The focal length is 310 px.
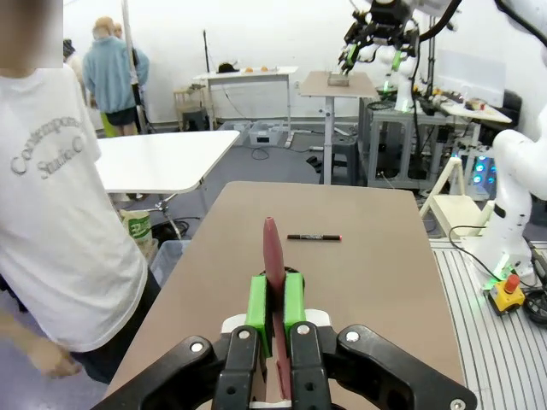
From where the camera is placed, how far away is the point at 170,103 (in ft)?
15.090

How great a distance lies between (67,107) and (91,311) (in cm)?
43.6

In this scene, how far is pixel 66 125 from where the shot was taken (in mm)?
493

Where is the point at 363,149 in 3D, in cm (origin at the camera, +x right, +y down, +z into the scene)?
(84.5, -60.0, 285.6)

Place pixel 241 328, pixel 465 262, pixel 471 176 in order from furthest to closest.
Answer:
pixel 471 176 → pixel 465 262 → pixel 241 328

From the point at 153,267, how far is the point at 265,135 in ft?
8.133

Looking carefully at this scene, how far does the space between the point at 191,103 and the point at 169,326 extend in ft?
14.028

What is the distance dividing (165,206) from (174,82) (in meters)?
2.926

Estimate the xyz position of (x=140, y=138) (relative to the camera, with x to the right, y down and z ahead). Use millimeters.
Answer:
(-722, -390, 1524)

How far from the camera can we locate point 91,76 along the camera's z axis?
222.4 centimetres

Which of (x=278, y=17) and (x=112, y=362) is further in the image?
(x=278, y=17)

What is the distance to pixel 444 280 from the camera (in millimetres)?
781

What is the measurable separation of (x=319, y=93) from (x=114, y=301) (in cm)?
209.3

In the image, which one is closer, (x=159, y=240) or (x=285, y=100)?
(x=159, y=240)

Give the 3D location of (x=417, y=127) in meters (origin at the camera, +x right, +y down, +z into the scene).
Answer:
(1.118, -0.661, 2.212)

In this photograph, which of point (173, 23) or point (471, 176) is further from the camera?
point (173, 23)

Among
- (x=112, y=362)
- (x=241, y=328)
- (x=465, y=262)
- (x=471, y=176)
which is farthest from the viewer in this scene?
(x=471, y=176)

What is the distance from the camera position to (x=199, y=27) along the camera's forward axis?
12.618 feet

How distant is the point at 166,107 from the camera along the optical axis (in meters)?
4.645

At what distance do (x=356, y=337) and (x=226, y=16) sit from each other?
4.624 meters

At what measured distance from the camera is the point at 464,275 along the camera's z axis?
0.785 m

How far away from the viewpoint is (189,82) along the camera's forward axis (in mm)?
4358

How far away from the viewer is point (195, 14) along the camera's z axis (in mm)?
3745
